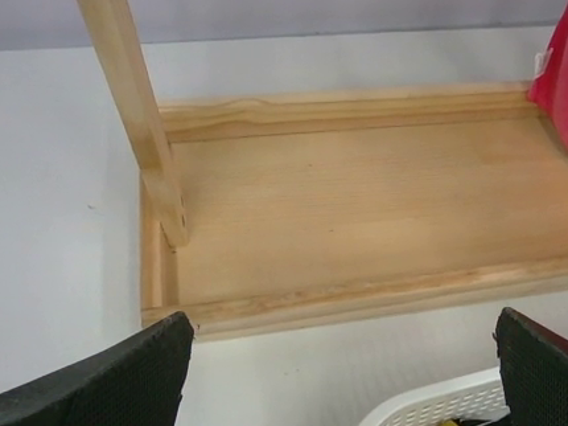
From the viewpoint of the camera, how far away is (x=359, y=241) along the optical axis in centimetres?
50.4

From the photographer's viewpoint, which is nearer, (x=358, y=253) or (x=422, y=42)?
(x=358, y=253)

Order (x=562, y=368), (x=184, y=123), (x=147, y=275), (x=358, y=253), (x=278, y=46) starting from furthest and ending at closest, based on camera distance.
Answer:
(x=278, y=46) → (x=184, y=123) → (x=358, y=253) → (x=147, y=275) → (x=562, y=368)

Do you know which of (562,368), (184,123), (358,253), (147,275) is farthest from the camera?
(184,123)

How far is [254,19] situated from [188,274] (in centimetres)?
35.1

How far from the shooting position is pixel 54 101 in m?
0.60

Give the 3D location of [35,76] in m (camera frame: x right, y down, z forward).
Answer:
(-0.272, -0.149, 0.617)

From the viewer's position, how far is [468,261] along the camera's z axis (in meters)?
0.49

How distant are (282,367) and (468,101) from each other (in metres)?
0.35

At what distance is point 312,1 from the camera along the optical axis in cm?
65.9

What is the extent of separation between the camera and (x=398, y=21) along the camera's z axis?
2.287 ft

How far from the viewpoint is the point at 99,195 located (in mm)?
533

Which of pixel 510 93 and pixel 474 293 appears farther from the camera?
pixel 510 93

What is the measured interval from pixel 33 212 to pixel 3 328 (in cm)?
11.7

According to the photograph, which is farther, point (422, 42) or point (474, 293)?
point (422, 42)

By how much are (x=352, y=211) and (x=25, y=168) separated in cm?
32.6

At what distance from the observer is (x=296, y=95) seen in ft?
1.78

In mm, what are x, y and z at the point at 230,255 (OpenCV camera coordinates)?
(-49, 41, 492)

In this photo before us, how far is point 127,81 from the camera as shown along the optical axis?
330 millimetres

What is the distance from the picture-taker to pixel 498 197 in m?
0.54

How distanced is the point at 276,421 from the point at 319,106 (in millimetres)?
311

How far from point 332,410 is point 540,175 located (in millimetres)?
350

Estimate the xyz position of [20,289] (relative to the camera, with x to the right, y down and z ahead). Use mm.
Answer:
(-229, 68, 477)
